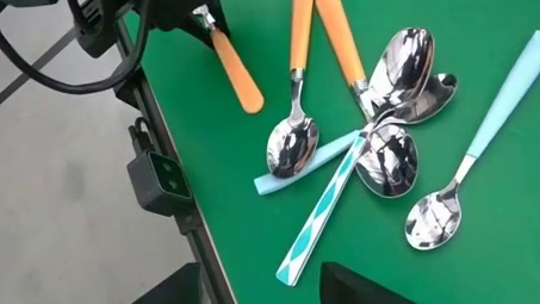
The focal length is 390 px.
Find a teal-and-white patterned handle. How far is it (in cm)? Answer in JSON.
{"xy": [290, 270], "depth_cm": 28.4}
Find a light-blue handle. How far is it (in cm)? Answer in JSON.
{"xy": [537, 53], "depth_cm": 23.9}
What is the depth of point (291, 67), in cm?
31.7
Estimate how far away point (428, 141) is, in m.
0.27
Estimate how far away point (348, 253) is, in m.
0.28
